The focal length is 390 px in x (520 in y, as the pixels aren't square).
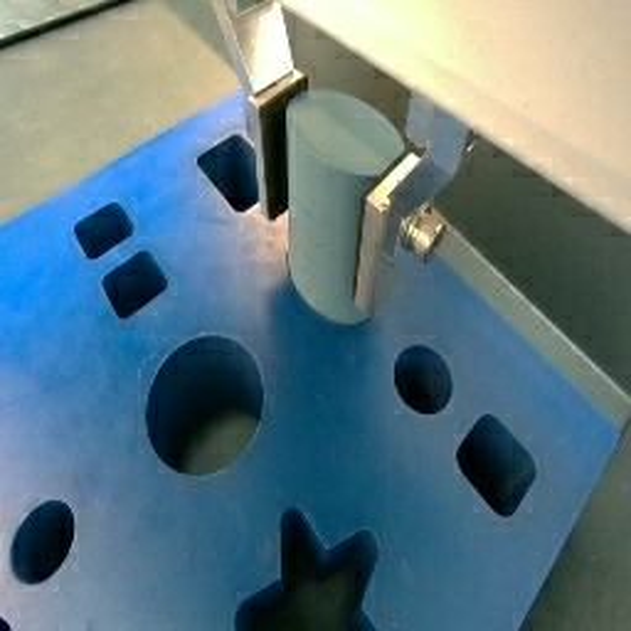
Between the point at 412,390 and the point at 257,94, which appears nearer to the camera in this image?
the point at 257,94

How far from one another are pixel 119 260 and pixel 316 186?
0.102 metres

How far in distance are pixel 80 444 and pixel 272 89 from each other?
0.363 feet

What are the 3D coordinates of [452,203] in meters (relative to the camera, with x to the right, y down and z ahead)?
(0.095, -0.055, 0.253)

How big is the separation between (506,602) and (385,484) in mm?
42

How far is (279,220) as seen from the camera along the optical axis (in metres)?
0.179

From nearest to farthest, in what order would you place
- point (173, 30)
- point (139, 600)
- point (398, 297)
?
1. point (139, 600)
2. point (398, 297)
3. point (173, 30)

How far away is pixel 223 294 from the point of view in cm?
16.0

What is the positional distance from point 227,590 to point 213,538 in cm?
1.2

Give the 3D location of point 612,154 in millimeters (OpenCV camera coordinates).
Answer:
(49, -19, 61)

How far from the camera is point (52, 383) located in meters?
0.140

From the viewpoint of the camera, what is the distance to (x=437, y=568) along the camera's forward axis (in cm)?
11.4

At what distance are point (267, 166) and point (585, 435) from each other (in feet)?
0.438

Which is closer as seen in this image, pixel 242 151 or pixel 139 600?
pixel 139 600

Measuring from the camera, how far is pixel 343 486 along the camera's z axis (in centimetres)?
12.4

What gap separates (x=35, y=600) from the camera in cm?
11.1

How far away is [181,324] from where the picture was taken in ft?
0.500

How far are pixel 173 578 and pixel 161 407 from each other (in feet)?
0.162

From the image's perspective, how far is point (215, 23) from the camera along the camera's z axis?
374 mm

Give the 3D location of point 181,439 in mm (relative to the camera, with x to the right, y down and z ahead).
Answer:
(-58, 42, 174)

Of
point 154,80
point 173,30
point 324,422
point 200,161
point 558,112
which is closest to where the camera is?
point 558,112

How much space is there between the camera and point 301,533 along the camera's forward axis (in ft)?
0.422

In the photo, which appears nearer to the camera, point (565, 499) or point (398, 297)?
point (565, 499)
